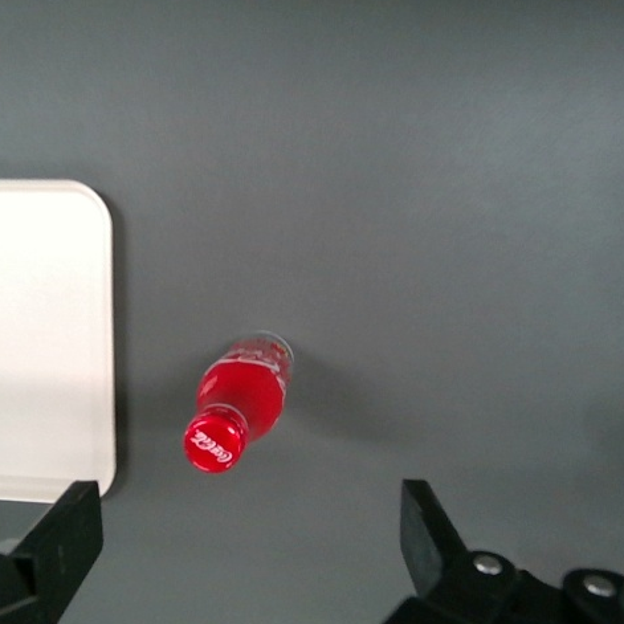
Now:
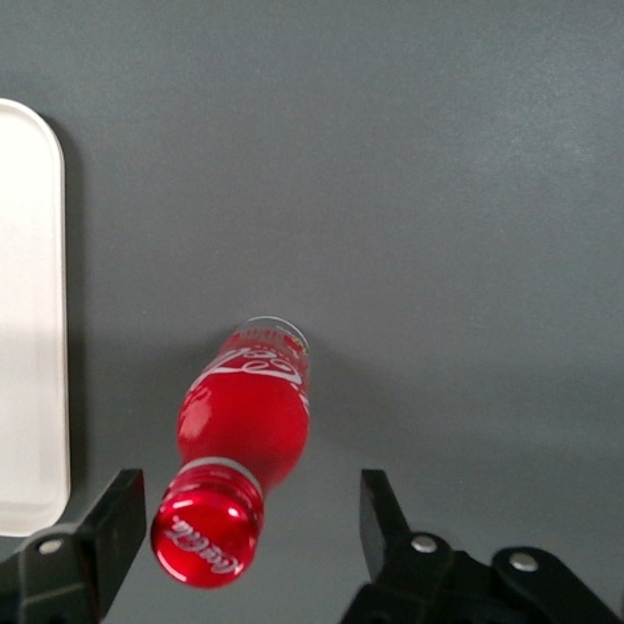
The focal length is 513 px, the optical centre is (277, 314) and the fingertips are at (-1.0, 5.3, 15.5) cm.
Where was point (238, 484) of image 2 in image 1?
[232, 414]
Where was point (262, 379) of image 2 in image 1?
[251, 366]
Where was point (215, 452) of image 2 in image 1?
[219, 401]
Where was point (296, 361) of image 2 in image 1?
[278, 358]
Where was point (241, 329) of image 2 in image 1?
[241, 340]
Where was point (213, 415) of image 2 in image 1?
[218, 382]
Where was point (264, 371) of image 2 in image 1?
[252, 361]
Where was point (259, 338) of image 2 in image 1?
[252, 344]
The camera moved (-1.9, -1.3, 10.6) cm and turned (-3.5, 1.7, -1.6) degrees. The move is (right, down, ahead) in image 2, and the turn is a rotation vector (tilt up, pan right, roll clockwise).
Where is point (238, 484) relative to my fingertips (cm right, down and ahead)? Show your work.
In image 1: (232, 414)
Lens distortion: small
With the camera's turn undone = (232, 414) rotated by (3.5, -1.7, 1.6) degrees = (215, 381)
Parallax in y = 381 - 484 = -103 px
Pixels from centre = 381 - 314 = 67 px
Depth = (focal length * move down - pixels from centre * move ahead) / parallax = (513 * (-1.3) - 67 * 10.6) / (-103) = (-666.9 - 710.2) / (-103) = -1377.1 / (-103) = 13.4 cm
Right of the camera = (x - centre x) * depth / focal length = (238 - 277) * 13.4 / 513 = -1.0 cm
Down from the camera = (y - centre y) * depth / focal length = (484 - 314) * 13.4 / 513 = 4.4 cm
Offset = (right, down, depth) - fingertips = (-1.0, 4.4, 13.4) - (-1.0, 5.3, 15.5) = (0.0, -0.9, -2.1) cm
Would the fingertips close on that exact spot? maybe
